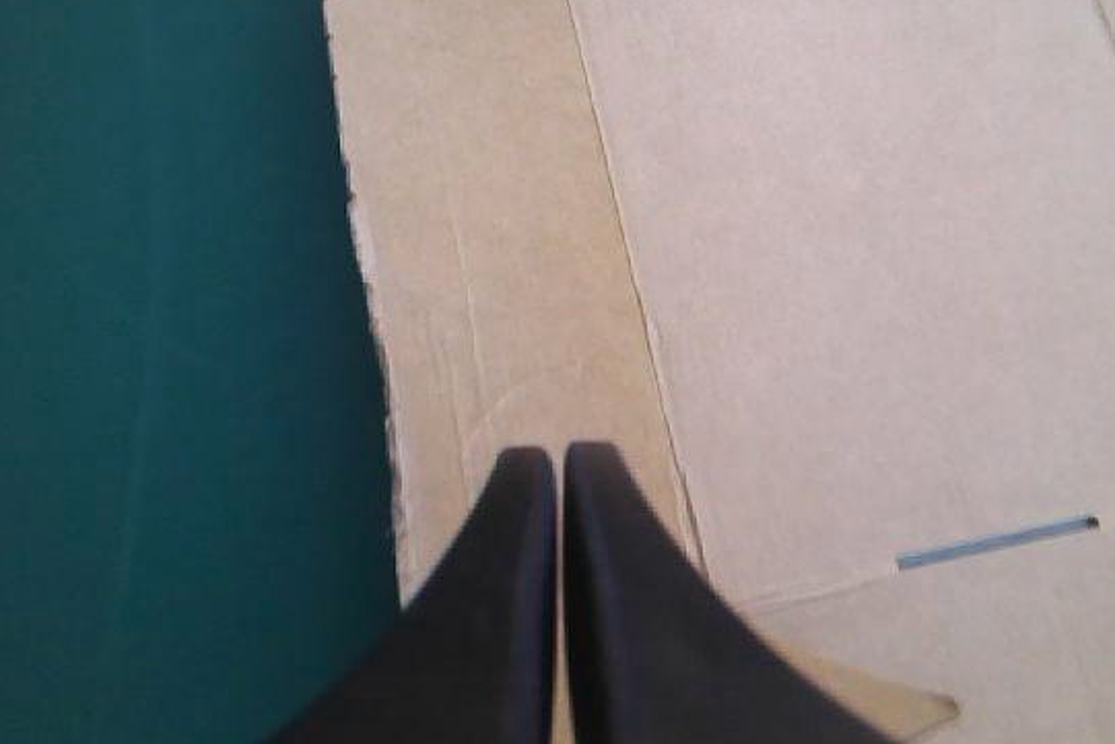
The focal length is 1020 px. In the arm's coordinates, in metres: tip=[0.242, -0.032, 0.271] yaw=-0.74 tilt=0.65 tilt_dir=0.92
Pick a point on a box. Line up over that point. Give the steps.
Box: pixel (848, 180)
Where the gripper would land: (608, 535)
Gap right in the picture ~ 0.085 m
Gap up in the picture ~ 0.112 m
Picture right, in the arm's axes = (cos(yaw), sin(yaw)) = (cos(-0.74), sin(-0.74)) = (0.738, -0.674)
Picture up, in the arm's axes = (-sin(yaw), cos(yaw)) = (0.674, 0.738)
Move = gap right * picture right + gap up * picture up = 0.085 * (0.738, -0.674) + 0.112 * (0.674, 0.738) = (0.138, 0.025) m
Goal = tip + move = (0.242, -0.032) + (0.138, 0.025) = (0.380, -0.007) m
Length of the move = sqrt(0.138**2 + 0.025**2) = 0.140 m
Already lined up (within 0.02 m)? 0.140 >= 0.02, so no
